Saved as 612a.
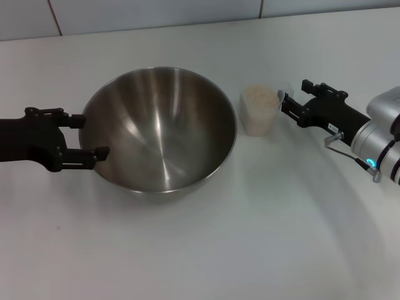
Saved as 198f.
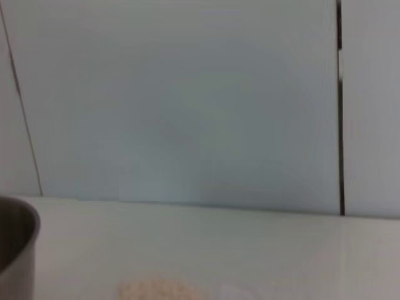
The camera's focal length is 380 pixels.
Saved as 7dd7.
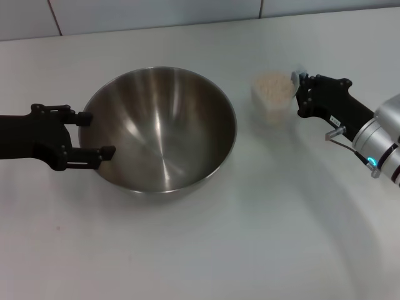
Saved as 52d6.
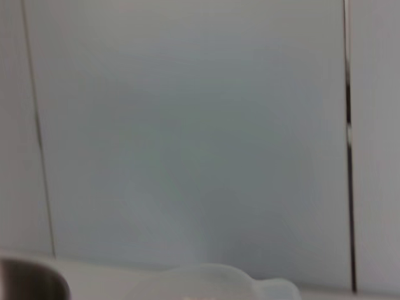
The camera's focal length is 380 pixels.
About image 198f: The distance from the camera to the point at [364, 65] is 34.7 cm.
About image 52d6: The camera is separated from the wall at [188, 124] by 43.5 cm.
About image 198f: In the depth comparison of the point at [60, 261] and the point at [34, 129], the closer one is the point at [60, 261].
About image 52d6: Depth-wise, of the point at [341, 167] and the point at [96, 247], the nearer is the point at [341, 167].
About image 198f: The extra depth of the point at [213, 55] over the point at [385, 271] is 7.1 cm.
